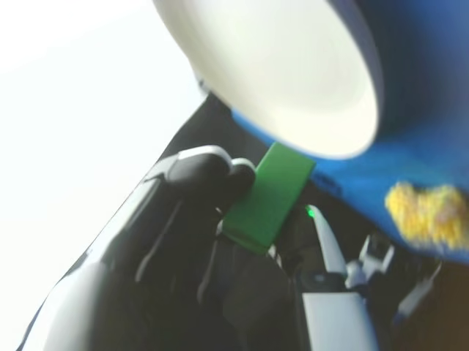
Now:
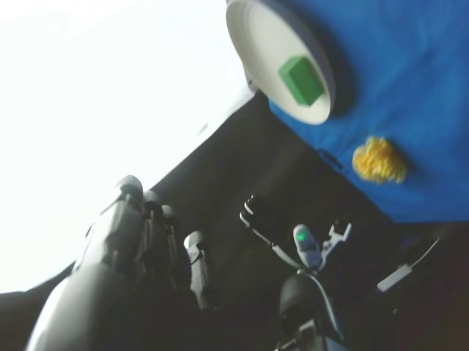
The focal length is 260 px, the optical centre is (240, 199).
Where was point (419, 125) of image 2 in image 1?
out of view
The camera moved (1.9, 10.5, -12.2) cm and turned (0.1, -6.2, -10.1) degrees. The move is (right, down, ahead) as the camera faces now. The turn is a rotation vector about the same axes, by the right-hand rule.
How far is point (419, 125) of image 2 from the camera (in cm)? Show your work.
Match in image 1: out of view, so can't triangulate
Estimated depth ≈ 21.3 cm
